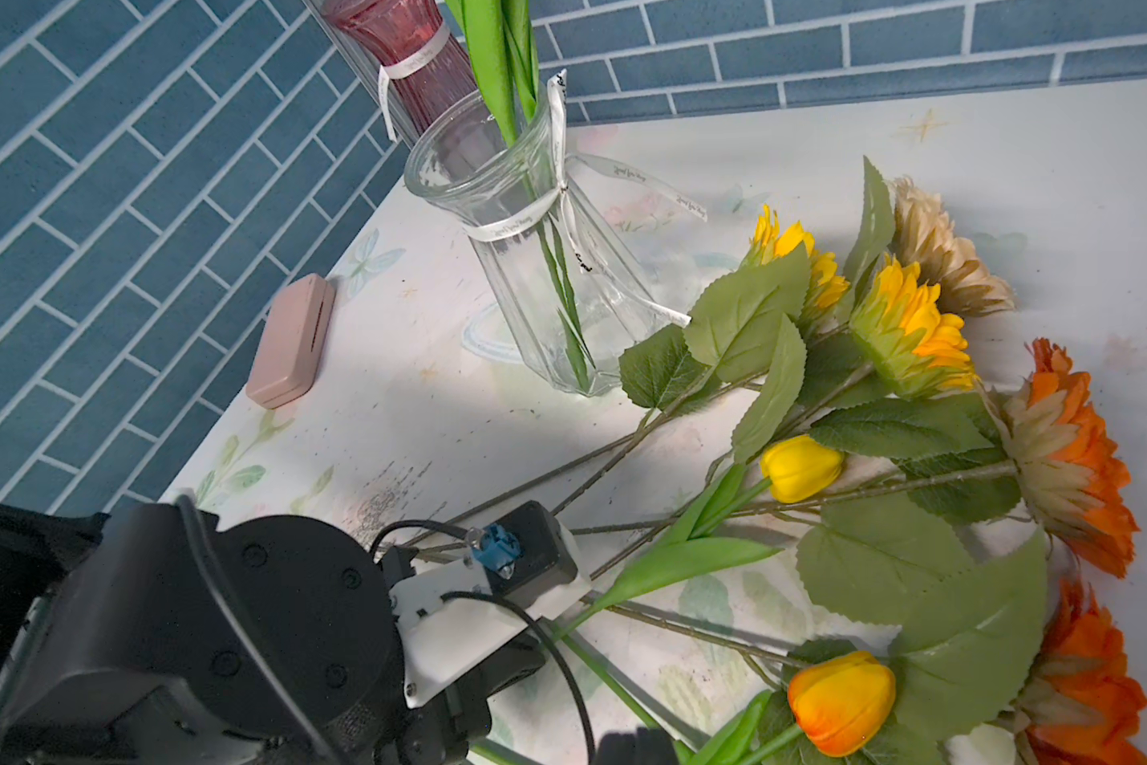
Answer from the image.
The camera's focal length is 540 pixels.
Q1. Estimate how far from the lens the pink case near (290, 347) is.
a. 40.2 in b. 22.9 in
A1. b

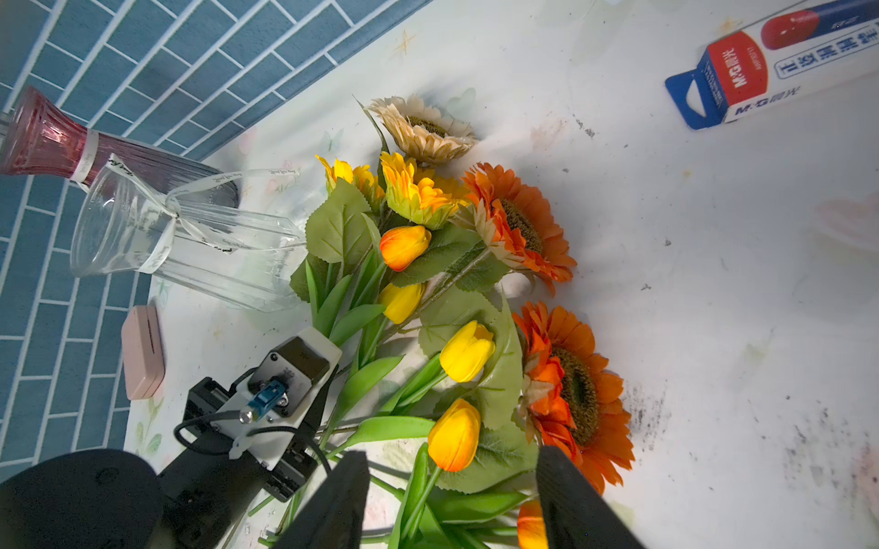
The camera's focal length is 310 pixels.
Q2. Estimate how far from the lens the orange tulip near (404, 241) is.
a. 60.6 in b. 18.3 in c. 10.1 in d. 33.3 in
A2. c

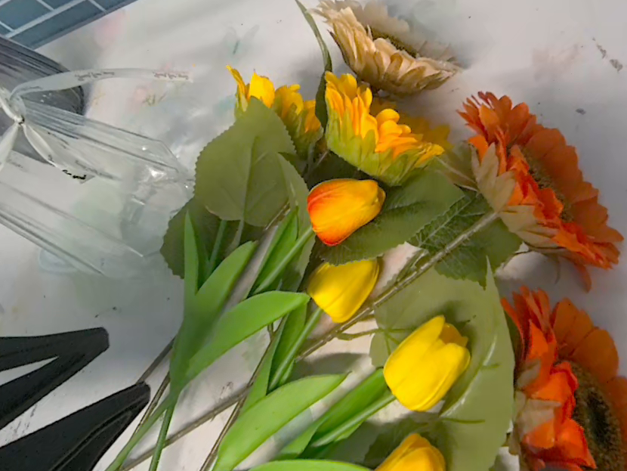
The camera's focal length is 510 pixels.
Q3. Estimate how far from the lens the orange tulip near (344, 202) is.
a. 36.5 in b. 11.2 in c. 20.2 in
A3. b

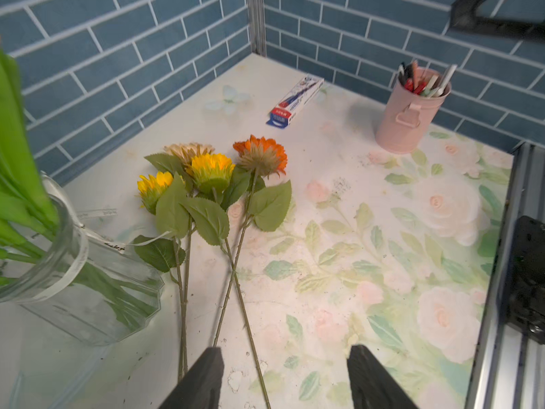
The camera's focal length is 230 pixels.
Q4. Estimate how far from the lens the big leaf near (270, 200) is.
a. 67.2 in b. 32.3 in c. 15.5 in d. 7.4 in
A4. c

